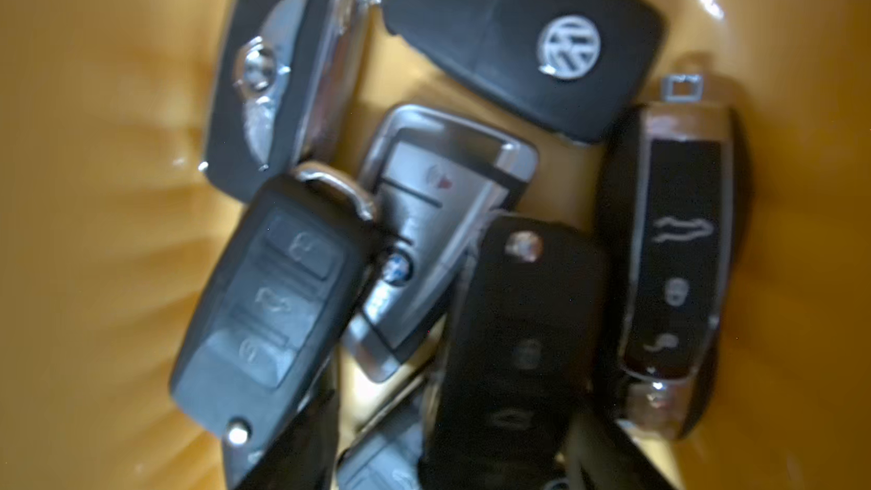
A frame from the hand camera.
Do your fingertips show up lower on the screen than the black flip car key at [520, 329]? yes
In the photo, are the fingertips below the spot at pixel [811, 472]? no
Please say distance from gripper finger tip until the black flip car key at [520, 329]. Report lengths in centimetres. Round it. 3
